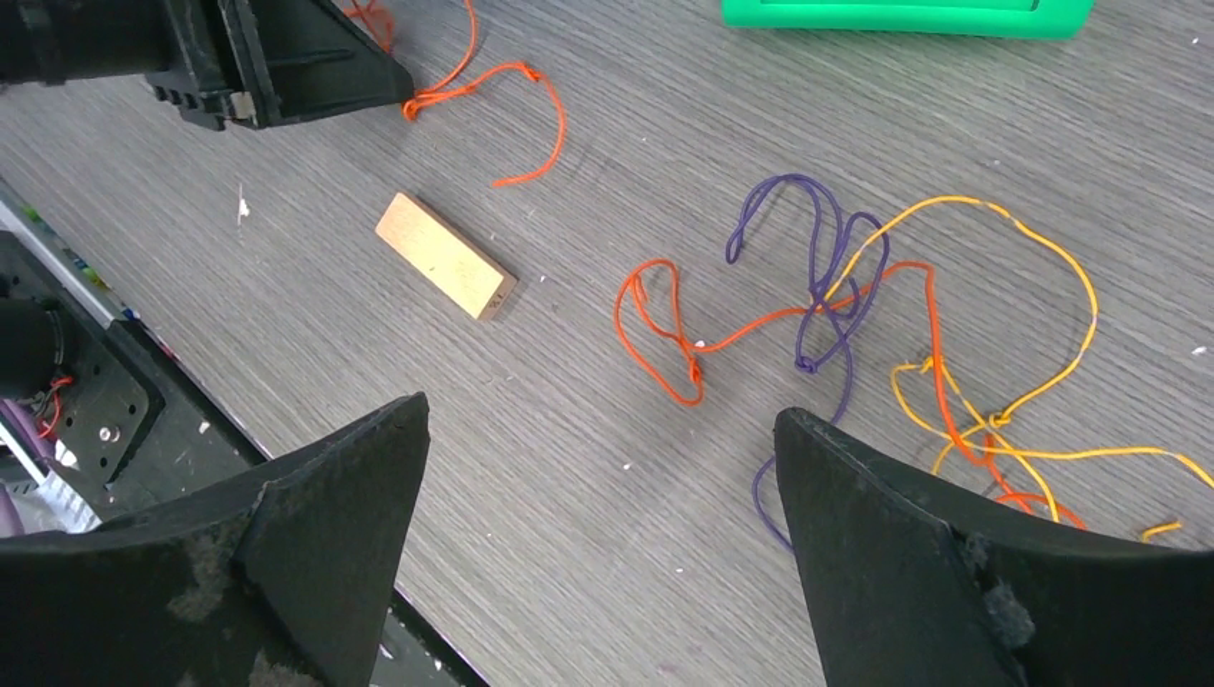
the wooden block near (470, 278) range from camera	11.3 inches
width across the wooden block near (470, 278)	1.0 inches
